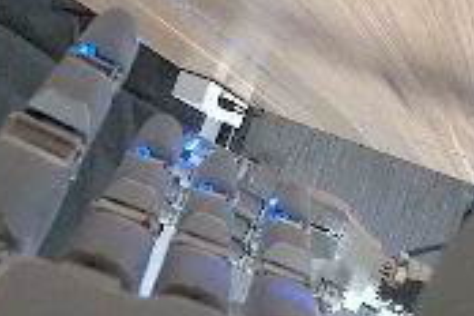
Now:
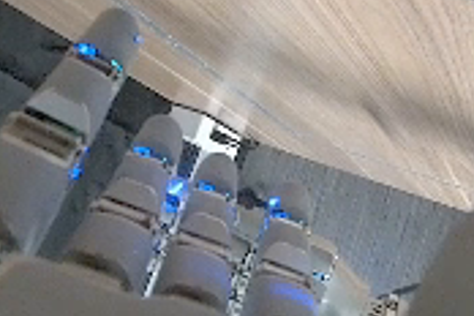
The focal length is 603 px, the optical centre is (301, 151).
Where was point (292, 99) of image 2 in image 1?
[301, 65]
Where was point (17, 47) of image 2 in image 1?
[26, 8]
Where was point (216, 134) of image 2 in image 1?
[224, 101]
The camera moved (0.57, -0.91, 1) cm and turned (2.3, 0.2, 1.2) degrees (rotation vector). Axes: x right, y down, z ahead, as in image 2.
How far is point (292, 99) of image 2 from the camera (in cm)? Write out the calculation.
Match in image 1: (301, 65)
Lens distortion: small, but non-square pixels can throw off triangulation
Depth ~ 63.5 cm
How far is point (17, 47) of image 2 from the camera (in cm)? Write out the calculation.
Match in image 1: (26, 8)
Lens distortion: small, but non-square pixels can throw off triangulation
Depth ~ 84.3 cm
